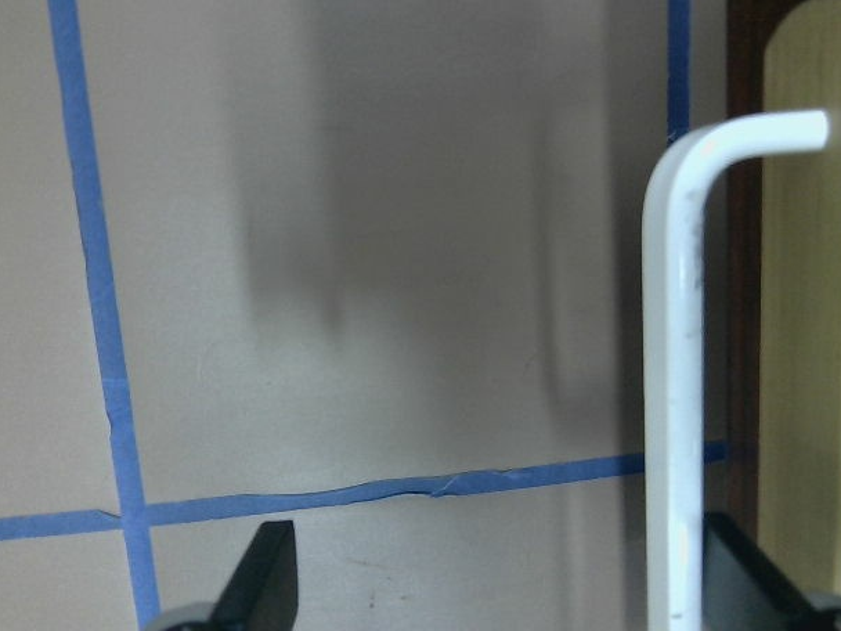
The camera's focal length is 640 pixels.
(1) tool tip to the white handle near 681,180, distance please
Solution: 96 mm
